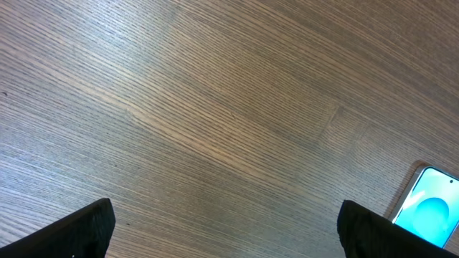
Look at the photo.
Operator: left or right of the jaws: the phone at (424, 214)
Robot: right
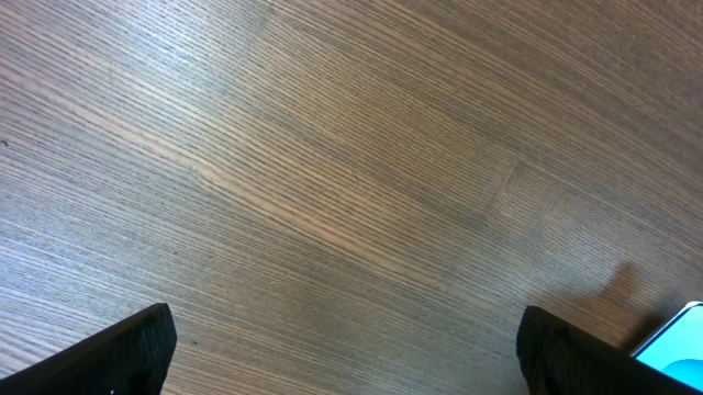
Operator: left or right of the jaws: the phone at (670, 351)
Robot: right
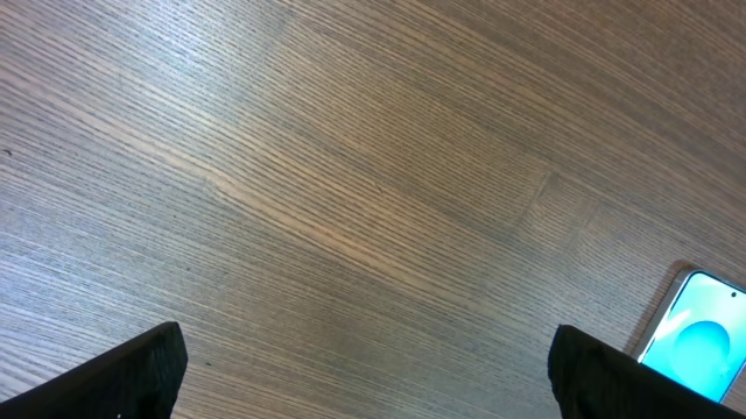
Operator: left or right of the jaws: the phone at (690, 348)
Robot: right
